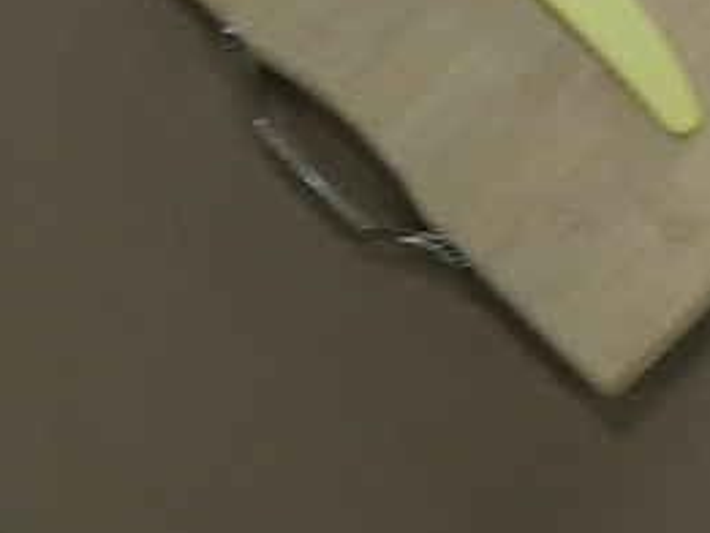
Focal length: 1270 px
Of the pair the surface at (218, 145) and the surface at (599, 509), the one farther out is the surface at (218, 145).
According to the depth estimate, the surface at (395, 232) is 0.418 m from the camera.
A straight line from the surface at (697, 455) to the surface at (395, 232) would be 0.120 m long.
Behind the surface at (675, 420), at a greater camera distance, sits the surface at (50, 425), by 0.057 m.
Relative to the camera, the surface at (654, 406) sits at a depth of 0.380 m.
